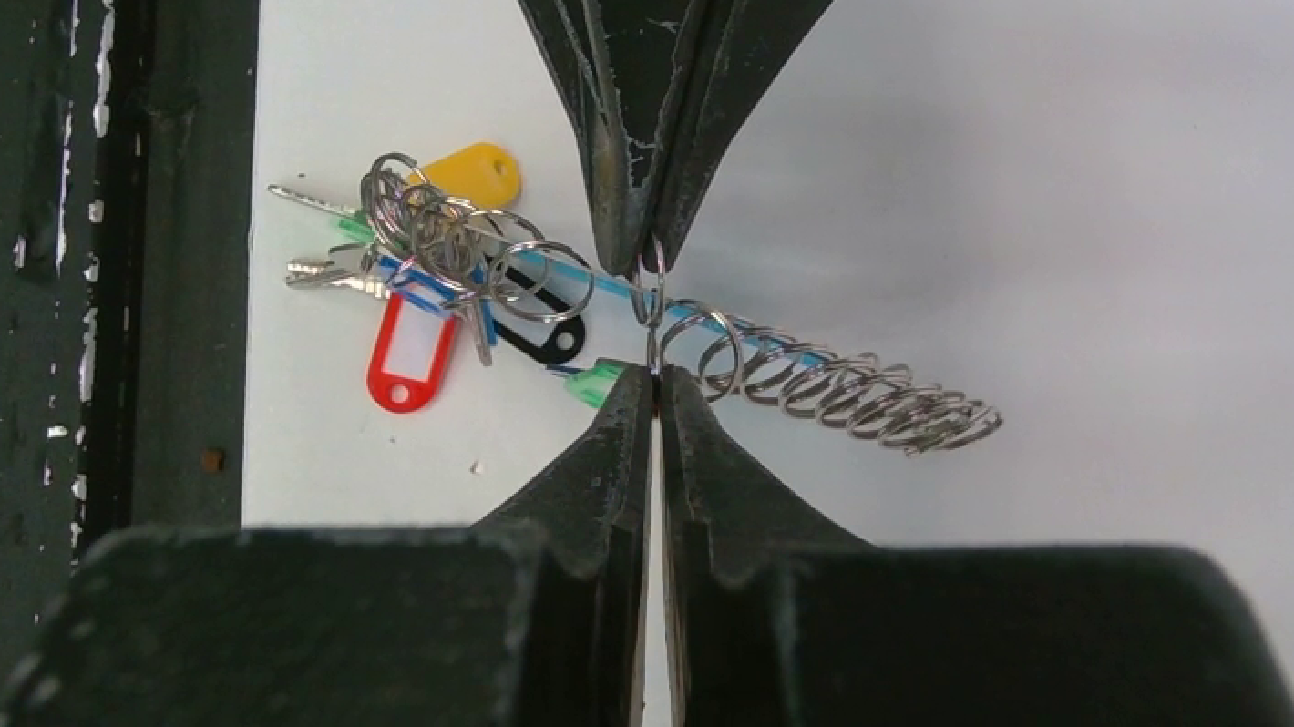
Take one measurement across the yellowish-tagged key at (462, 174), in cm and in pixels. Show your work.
Real span ~ 3.1 cm
Endpoints: (427, 174), (520, 174)
Apparent span = 520 - 427 = 93 px
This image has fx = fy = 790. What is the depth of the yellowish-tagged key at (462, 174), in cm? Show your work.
Depth = focal length * real span / apparent span = 790 * 3.1 / 93 = 26.3 cm
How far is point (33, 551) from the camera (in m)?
0.216
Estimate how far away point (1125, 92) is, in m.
0.365
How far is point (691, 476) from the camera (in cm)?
9.2
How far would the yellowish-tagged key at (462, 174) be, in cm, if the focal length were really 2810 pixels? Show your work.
Depth = focal length * real span / apparent span = 2810 * 3.1 / 93 = 93.7 cm
